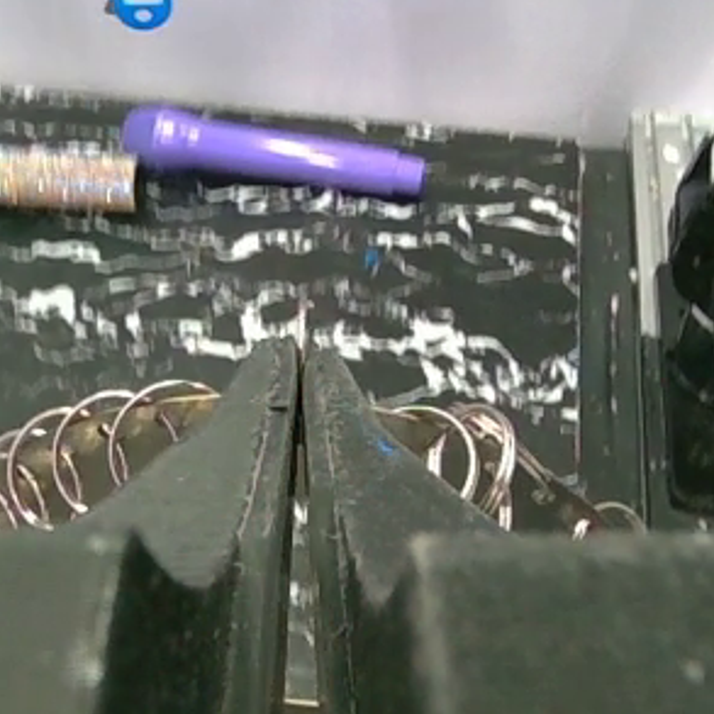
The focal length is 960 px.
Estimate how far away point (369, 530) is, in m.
0.076
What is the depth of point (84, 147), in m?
0.791
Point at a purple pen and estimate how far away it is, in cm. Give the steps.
Pixel: (174, 142)
Opposite edges: (122, 134), (424, 169)
Size in pixels = √((424 - 122)² + (169 - 134)²) = 304 px
Physical size ≈ 23.3 cm
Depth = focal length × physical size / size in pixels = 960 × 23.3 / 304 = 73.6 cm
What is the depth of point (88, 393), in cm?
58.3
